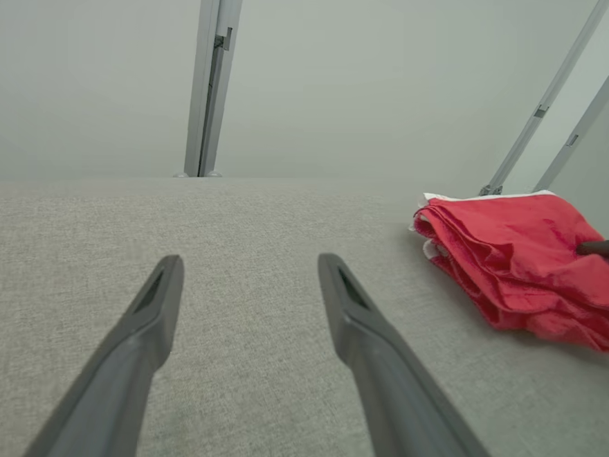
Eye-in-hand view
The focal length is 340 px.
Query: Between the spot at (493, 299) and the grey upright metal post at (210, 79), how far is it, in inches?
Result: 21.0
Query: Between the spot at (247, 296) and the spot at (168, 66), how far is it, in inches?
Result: 18.5
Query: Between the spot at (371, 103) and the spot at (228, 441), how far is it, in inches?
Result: 29.7
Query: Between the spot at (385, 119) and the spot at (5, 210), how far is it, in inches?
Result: 30.1
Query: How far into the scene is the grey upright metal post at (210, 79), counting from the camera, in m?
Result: 0.577
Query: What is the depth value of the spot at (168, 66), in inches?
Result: 20.5
